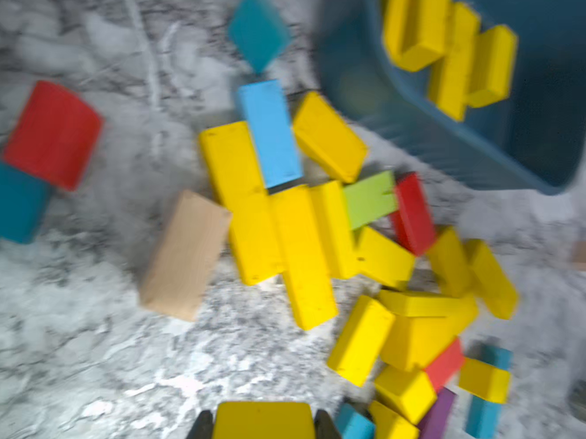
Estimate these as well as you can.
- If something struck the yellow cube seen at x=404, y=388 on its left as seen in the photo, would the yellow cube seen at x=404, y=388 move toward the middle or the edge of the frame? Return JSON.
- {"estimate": "the edge"}
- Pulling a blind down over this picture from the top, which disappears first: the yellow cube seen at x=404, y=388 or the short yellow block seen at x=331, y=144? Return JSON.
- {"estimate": "the short yellow block"}
